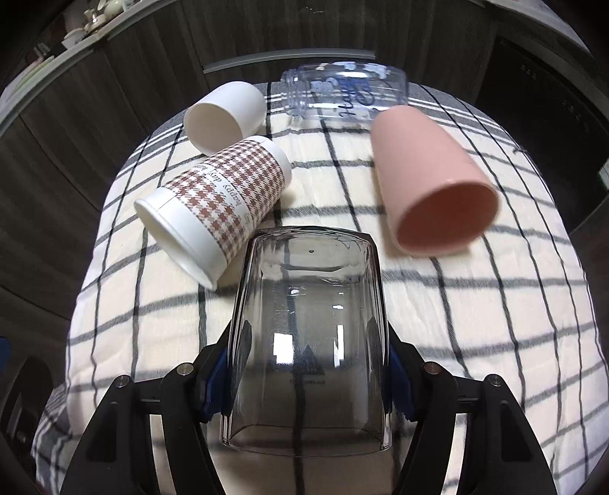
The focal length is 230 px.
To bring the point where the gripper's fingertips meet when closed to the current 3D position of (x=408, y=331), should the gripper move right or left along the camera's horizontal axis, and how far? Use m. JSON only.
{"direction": "right", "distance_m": 0.061}

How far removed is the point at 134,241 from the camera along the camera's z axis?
0.570ft

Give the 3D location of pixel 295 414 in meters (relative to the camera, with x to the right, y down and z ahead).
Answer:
(-0.004, 0.056, 0.072)

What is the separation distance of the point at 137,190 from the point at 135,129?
90.4 centimetres

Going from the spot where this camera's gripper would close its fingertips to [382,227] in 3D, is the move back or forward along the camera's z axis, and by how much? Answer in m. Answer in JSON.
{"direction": "forward", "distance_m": 0.035}

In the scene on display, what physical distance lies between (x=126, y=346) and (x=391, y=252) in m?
0.211

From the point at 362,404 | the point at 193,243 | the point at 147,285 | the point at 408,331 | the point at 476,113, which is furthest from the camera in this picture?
the point at 476,113

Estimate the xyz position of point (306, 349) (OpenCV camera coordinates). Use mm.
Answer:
(0, 33, 83)

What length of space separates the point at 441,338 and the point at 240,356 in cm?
12.1

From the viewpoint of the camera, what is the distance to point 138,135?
73.2 cm

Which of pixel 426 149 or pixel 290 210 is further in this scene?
pixel 290 210

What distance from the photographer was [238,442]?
6.8 cm

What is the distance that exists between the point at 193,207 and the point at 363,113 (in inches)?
7.06

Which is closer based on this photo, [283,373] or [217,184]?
[283,373]

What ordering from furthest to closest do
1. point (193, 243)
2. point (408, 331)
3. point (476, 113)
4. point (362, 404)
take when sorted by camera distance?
point (476, 113)
point (408, 331)
point (193, 243)
point (362, 404)

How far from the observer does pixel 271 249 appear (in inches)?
3.94

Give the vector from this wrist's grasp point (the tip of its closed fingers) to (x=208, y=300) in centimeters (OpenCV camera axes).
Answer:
(-6.8, -1.0, 1.8)

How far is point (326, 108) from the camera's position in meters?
0.195

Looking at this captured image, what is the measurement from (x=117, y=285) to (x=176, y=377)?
15.0 centimetres

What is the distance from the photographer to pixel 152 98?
62.6cm

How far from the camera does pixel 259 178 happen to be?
0.431ft

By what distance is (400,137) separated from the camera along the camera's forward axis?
0.128 meters

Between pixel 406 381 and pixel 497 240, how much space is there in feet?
0.541

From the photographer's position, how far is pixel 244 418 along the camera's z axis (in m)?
0.072

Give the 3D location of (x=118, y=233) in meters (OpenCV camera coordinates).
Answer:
(-0.192, -0.028, 0.181)

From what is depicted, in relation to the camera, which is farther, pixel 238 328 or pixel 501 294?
pixel 501 294

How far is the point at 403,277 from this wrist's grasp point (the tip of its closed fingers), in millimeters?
70
